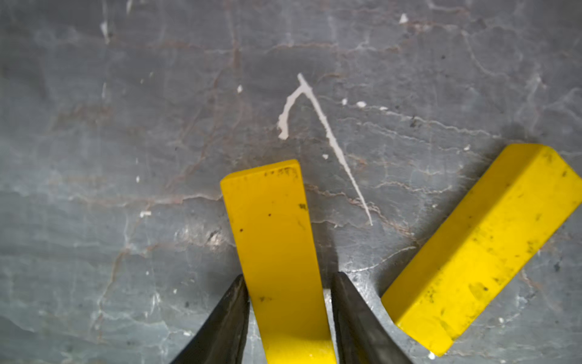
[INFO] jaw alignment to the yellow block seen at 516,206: Right: 9.0 centimetres and up: 4.1 centimetres
